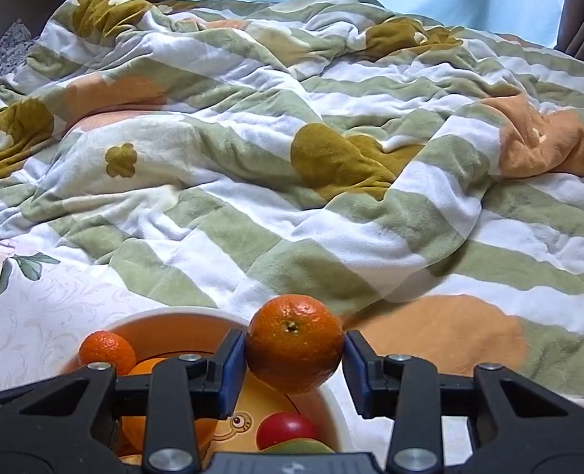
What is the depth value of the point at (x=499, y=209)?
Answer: Depth: 54.6 cm.
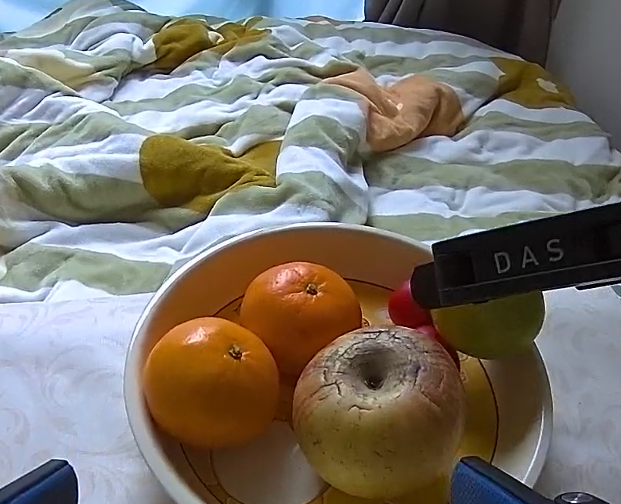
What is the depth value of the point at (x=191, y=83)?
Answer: Depth: 93.5 cm.
